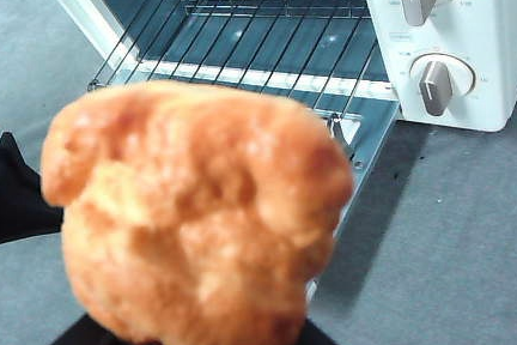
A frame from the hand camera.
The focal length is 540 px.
Operator: Give me the depth of the oven at (310, 11).
A) 885 millimeters B) 516 millimeters
Robot: B
Operator: Could you tell me whether the bread at (199, 221) would fit into a gap 20 millimeters wide?
A) No B) Yes
Robot: A
Operator: What depth would a depth sensor at the camera report for the bread at (199, 221)?
A) 206 millimeters B) 128 millimeters C) 79 millimeters
Robot: C
